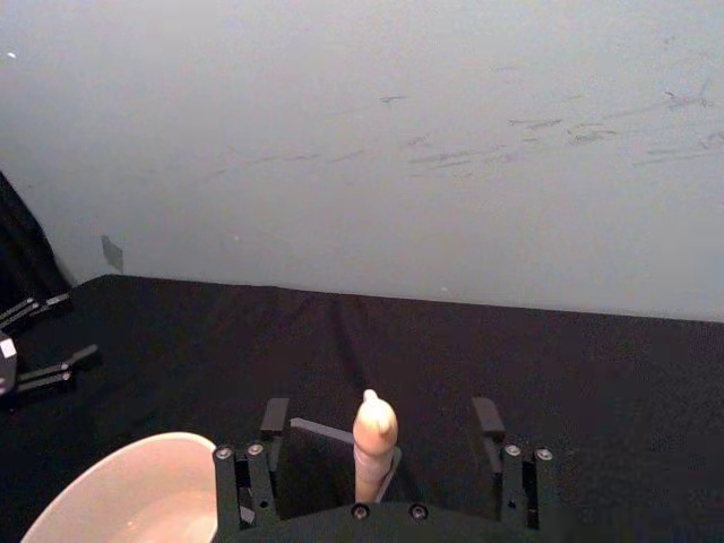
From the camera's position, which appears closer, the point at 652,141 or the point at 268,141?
the point at 652,141

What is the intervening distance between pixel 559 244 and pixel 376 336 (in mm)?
197

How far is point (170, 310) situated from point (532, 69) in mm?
548

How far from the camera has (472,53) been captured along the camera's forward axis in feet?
1.148

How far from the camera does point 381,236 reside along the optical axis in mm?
492

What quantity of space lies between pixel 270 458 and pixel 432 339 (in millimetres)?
320

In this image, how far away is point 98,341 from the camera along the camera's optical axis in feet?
2.041

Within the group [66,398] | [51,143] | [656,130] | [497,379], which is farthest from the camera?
[51,143]

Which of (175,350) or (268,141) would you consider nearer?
(268,141)

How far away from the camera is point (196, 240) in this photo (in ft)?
2.144

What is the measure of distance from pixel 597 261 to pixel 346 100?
0.273 meters

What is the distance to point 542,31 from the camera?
0.320 metres

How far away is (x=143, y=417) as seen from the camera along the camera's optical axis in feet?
1.476

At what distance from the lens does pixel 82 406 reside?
1.627ft

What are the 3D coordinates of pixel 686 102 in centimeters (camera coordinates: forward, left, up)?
(30.5, -22.5, 11.7)

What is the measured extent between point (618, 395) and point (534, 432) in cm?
7.1

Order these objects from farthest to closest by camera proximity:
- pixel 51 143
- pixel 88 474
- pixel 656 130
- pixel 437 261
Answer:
1. pixel 51 143
2. pixel 437 261
3. pixel 656 130
4. pixel 88 474

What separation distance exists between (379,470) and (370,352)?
0.270 m

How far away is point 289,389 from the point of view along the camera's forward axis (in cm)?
43.1

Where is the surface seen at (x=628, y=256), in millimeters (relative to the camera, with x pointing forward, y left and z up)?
(379, -230, 13)

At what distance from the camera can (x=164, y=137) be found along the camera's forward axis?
565 mm

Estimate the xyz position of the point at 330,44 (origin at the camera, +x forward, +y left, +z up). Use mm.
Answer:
(399, 26, 205)
